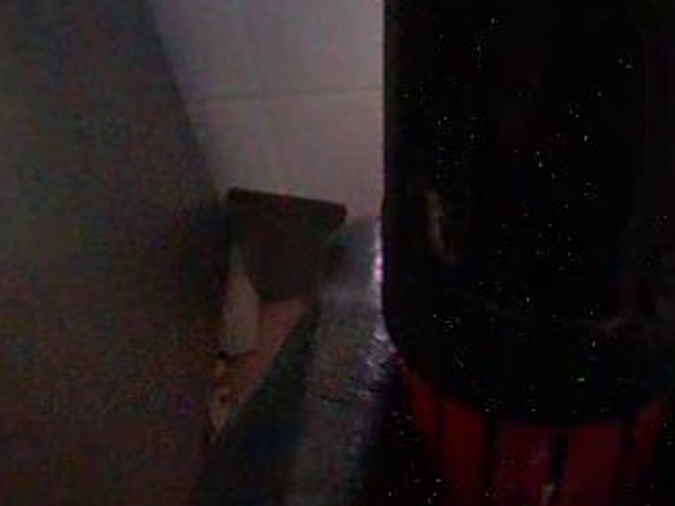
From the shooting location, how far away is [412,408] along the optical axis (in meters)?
0.07

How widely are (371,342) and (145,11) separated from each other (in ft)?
3.17

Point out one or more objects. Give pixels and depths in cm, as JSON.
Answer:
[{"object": "red handle", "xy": [529, 486], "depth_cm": 6.2}]

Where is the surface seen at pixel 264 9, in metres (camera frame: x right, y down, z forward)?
(-0.088, -0.300, 1.035)

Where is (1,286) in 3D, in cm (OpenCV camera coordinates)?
(-23.2, 2.3, 61.8)

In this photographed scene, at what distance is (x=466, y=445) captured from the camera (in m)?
0.06

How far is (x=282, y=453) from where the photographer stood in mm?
60

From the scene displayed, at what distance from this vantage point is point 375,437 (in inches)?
2.43

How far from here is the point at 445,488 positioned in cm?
6.6

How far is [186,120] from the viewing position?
3.483 ft

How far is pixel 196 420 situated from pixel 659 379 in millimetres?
926

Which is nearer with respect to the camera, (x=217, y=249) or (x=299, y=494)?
(x=299, y=494)

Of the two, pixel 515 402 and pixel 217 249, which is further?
pixel 217 249

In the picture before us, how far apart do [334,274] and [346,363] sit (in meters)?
0.01

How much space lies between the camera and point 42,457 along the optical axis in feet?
2.15

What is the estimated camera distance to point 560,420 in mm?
58

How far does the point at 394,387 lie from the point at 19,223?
63.0 cm
